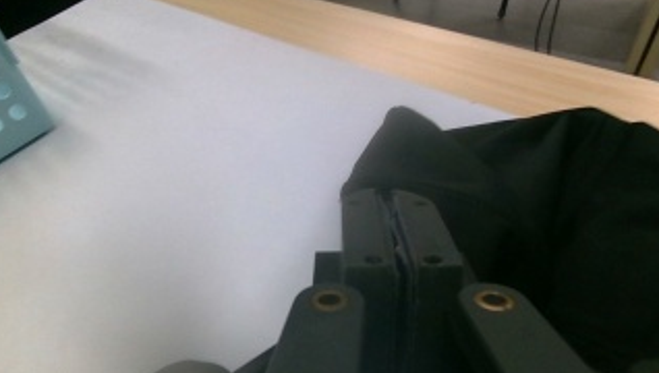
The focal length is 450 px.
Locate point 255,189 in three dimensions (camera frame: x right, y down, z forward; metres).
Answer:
(-0.040, 0.002, 0.246)

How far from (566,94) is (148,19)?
0.35 metres

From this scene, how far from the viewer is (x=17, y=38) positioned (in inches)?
16.22

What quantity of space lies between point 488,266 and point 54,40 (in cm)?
41.1

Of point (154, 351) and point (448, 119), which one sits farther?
point (448, 119)

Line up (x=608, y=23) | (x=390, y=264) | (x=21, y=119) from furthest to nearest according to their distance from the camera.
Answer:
(x=608, y=23) > (x=21, y=119) > (x=390, y=264)

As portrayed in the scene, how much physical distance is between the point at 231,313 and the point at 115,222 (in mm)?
93

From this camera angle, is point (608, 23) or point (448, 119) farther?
point (608, 23)

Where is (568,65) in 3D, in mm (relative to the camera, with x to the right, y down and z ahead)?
(171, -87, 318)

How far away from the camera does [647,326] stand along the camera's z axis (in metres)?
0.16

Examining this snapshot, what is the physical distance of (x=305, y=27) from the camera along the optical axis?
396 mm

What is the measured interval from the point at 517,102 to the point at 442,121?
2.69 inches

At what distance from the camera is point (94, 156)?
0.28 meters

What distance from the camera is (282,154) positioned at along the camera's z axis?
0.26 m

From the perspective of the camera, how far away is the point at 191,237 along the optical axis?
0.23 metres

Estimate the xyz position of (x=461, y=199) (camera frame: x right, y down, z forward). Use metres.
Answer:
(0.052, 0.005, 0.175)

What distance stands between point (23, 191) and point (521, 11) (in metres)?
1.53

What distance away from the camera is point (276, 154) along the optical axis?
263mm

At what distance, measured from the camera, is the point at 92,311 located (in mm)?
207

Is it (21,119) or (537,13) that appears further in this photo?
(537,13)

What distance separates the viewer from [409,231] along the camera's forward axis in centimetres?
8.9

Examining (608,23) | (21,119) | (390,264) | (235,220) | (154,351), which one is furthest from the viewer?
(608,23)

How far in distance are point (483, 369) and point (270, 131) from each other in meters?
0.23
